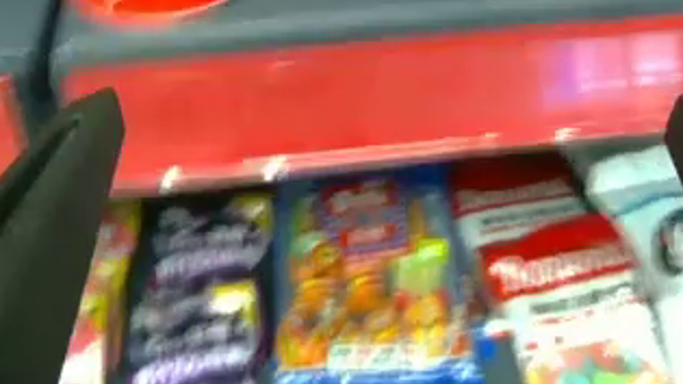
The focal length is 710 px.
The spot at (x=480, y=276) or the spot at (x=675, y=11), which one's closer?
spot at (x=675, y=11)
The spot at (x=118, y=278) or the spot at (x=462, y=9), which one's closer?
spot at (x=462, y=9)
So how far is the spot at (x=304, y=126) from the spot at (x=480, y=276), in centimetres? Number only.
40.1
